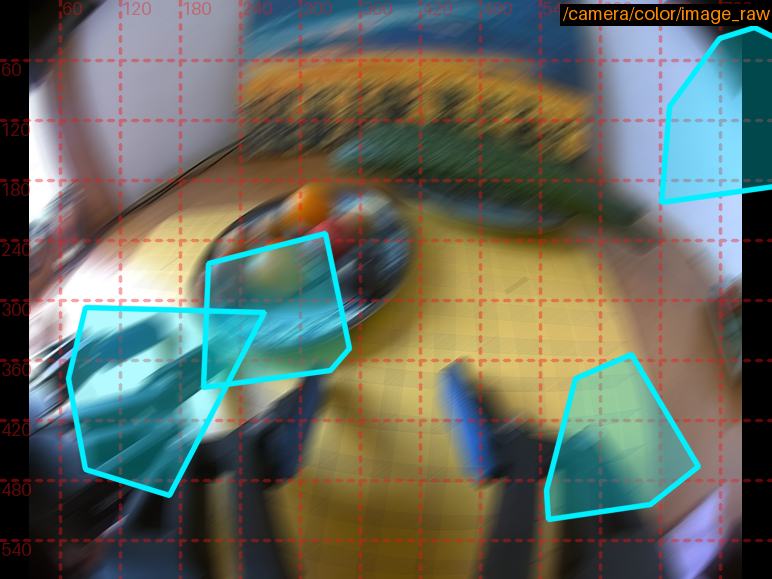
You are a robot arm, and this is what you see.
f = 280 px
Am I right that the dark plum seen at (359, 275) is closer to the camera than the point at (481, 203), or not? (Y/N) Y
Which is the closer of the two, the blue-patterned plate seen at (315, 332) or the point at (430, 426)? the point at (430, 426)
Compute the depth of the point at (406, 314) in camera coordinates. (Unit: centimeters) 15.2 cm
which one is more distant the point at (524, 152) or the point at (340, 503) the point at (524, 152)
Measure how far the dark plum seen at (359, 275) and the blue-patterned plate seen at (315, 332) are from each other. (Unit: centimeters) 3.6 cm
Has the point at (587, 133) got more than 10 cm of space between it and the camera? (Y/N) Y
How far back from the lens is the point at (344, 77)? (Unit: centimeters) 26.7 cm
